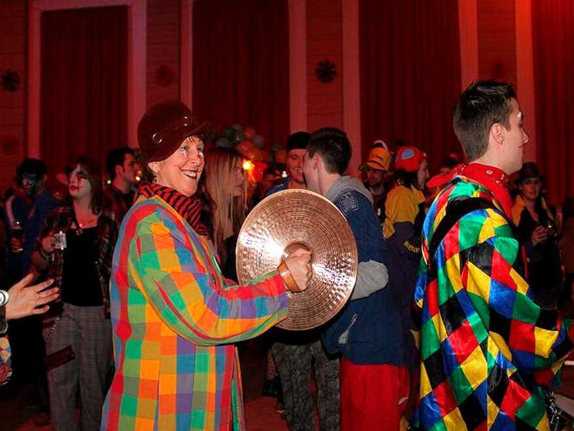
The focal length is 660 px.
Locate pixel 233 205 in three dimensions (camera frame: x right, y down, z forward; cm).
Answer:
(-31, -6, 382)

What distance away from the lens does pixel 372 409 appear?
2.70 meters

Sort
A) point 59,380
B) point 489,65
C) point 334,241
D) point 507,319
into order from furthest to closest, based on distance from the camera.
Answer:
1. point 489,65
2. point 59,380
3. point 334,241
4. point 507,319

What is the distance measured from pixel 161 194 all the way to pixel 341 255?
2.16 feet

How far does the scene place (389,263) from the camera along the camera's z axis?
3150 millimetres

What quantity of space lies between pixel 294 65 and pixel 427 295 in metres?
11.1

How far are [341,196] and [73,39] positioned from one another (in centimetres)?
1186

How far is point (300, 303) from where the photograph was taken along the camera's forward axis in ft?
6.92

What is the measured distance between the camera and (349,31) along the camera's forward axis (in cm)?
1247

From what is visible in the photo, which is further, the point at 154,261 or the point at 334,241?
the point at 334,241

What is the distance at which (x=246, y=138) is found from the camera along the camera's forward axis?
10.2 meters

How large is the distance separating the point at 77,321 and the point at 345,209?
5.64ft

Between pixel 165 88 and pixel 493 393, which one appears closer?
pixel 493 393

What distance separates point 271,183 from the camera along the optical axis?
7.48 m

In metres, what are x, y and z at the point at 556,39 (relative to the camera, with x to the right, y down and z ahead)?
(5.02, -3.27, 12.10)

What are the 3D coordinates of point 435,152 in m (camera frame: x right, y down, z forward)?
(2.76, -1.16, 12.14)

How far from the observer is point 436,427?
1.85 meters

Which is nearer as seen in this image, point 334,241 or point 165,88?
point 334,241

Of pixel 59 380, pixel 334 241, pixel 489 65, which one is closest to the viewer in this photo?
pixel 334 241

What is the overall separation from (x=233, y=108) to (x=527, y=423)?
1138 cm

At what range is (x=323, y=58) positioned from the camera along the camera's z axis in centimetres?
1229

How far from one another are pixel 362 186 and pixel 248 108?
991 centimetres

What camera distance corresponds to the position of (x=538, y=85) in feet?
39.8
